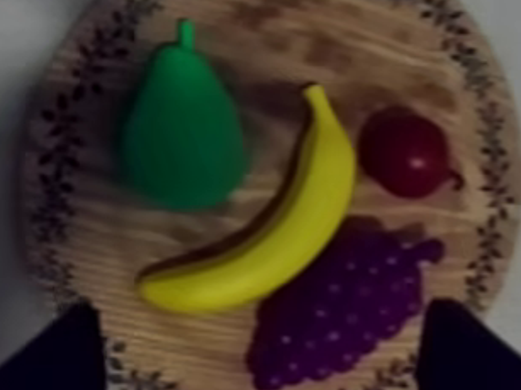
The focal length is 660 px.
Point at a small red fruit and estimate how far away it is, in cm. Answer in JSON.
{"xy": [404, 151], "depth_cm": 35.2}
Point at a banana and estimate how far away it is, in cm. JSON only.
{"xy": [268, 231], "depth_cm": 34.3}
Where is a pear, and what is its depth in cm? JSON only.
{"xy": [182, 138], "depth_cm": 30.7}
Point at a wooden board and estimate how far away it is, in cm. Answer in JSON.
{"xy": [65, 172], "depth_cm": 32.6}
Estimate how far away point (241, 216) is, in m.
0.36
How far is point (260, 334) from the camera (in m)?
0.36
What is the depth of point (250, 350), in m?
0.36
